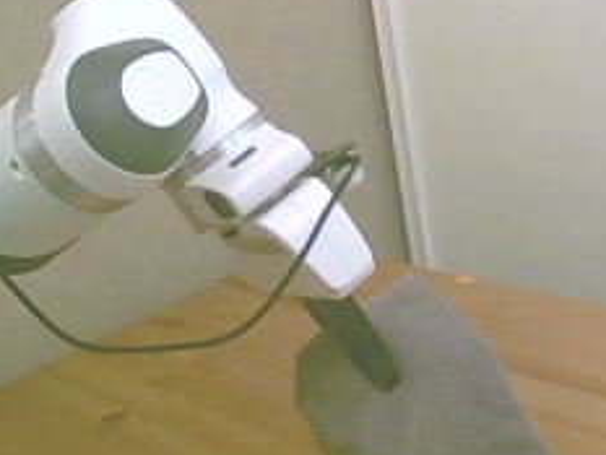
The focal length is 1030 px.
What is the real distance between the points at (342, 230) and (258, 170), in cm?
6.6
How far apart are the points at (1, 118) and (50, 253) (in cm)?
9.5
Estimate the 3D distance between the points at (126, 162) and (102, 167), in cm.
1.3
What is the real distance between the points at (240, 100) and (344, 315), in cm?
17.1
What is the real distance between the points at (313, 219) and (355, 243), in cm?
3.1
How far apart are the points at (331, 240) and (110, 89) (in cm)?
16.5
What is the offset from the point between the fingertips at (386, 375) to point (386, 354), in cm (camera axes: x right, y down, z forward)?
0.1, -1.8, -1.0
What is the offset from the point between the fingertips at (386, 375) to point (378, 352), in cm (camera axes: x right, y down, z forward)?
-0.5, -2.1, -1.4
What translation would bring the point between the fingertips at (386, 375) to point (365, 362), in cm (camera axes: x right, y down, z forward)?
-1.4, -1.4, -1.9
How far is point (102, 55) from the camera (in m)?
0.612
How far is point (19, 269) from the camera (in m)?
0.662
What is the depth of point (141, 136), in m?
0.602
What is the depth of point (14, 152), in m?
0.608
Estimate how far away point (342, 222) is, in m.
0.665
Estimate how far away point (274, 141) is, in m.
0.690
